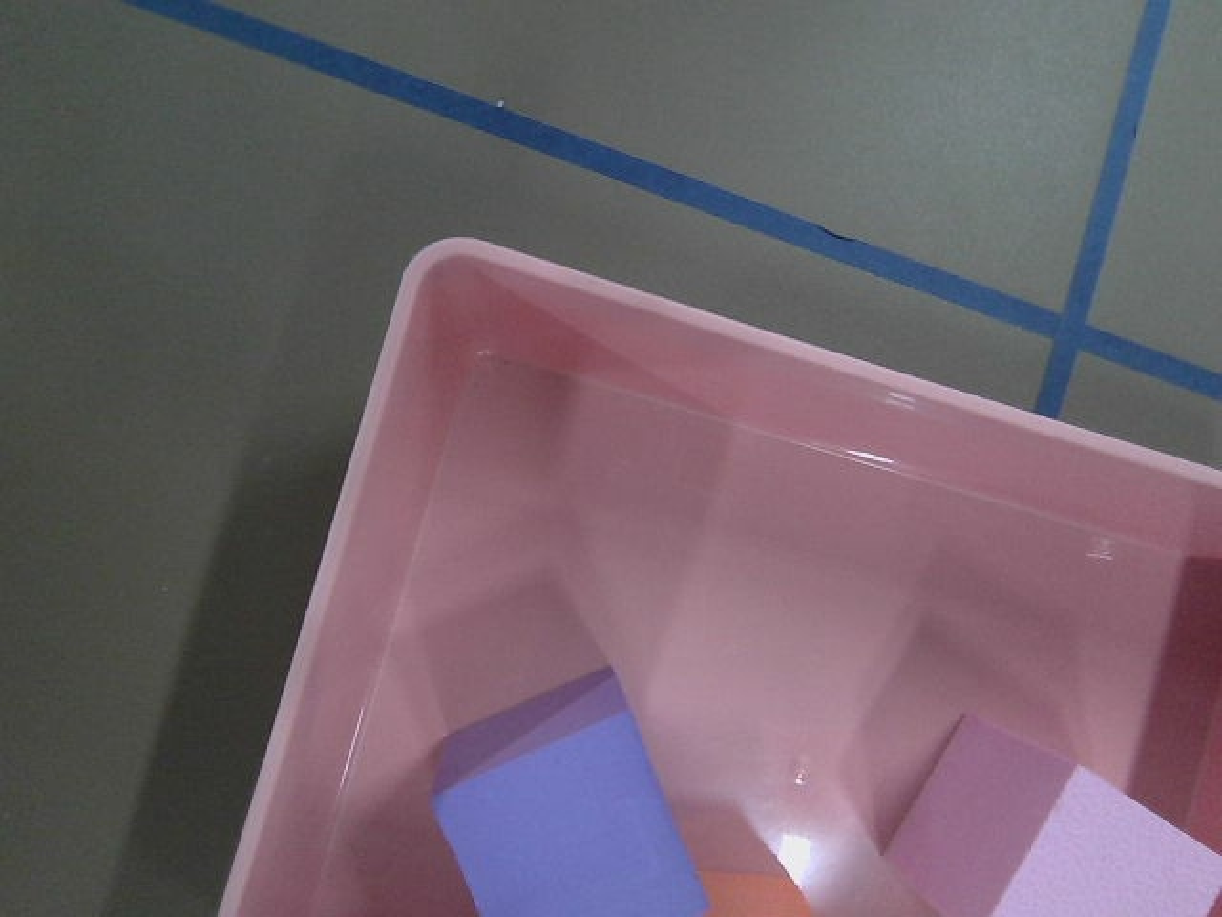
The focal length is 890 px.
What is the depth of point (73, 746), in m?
0.294
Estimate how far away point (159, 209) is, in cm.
30.0
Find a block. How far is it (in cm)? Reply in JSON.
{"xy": [548, 807], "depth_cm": 24.1}
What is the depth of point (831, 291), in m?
0.322
